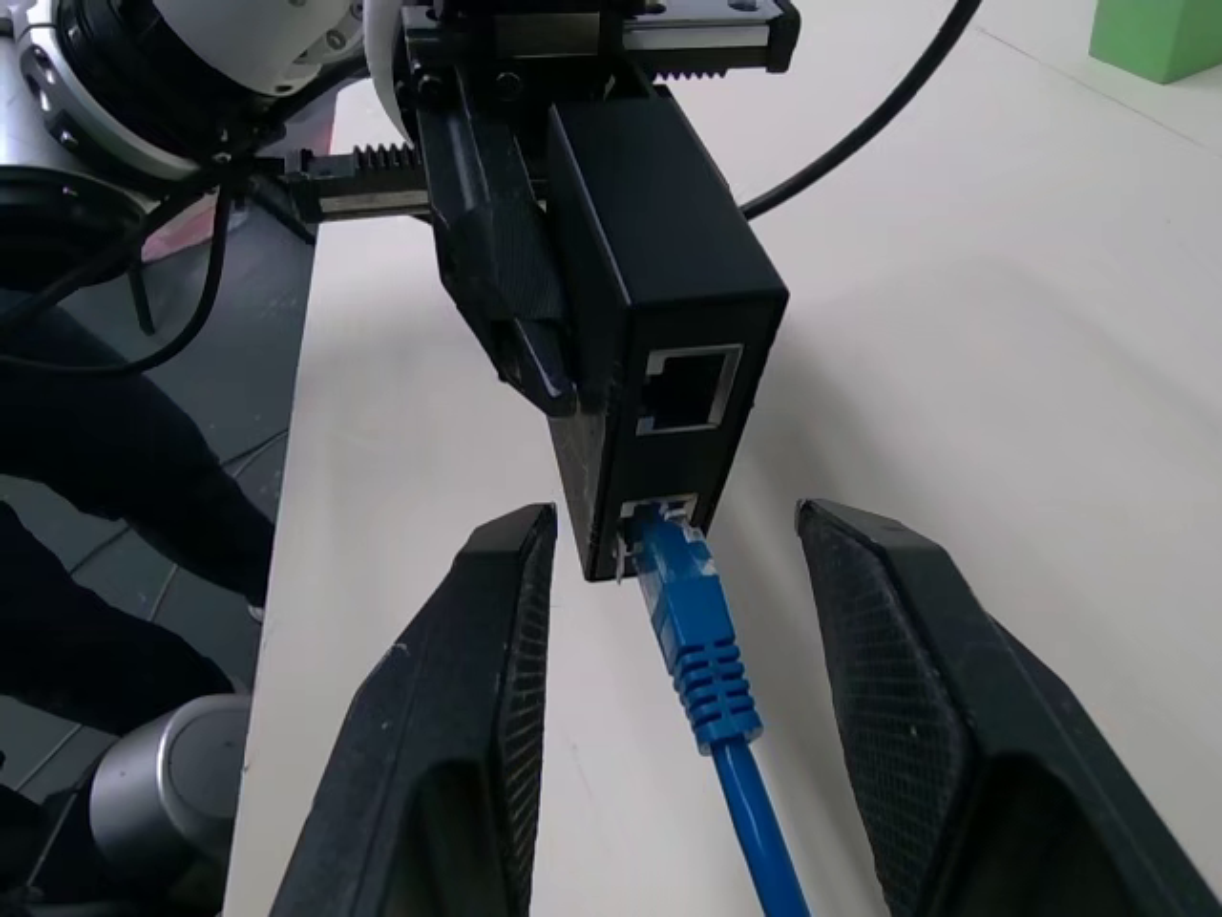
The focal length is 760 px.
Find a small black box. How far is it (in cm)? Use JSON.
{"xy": [676, 291], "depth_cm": 8.7}
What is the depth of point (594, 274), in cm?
9.5
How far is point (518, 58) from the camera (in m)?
0.120
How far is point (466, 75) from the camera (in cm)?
11.8
